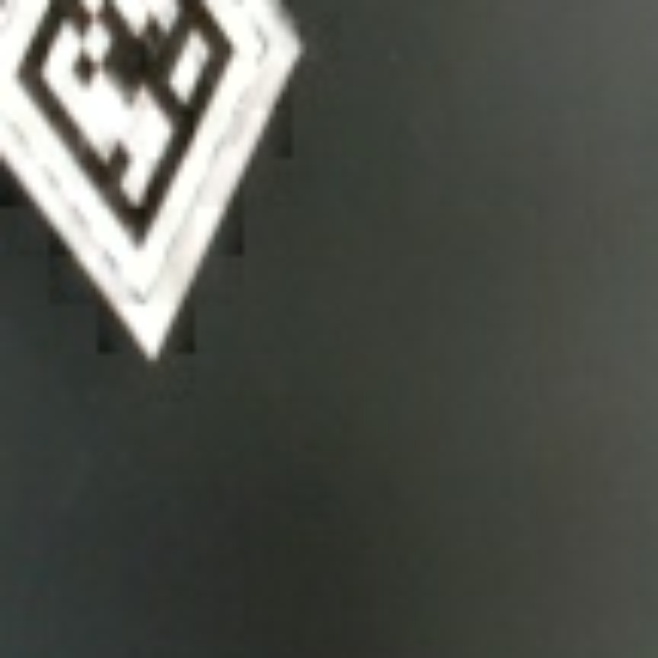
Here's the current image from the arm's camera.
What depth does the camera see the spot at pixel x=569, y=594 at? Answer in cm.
16.9 centimetres
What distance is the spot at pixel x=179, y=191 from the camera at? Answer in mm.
124 millimetres
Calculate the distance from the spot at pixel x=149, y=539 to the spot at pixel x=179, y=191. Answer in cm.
5.0 centimetres
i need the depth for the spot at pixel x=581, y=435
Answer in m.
0.166 metres
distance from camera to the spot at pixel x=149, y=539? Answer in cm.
16.3 centimetres
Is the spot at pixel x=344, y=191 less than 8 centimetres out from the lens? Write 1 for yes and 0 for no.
0
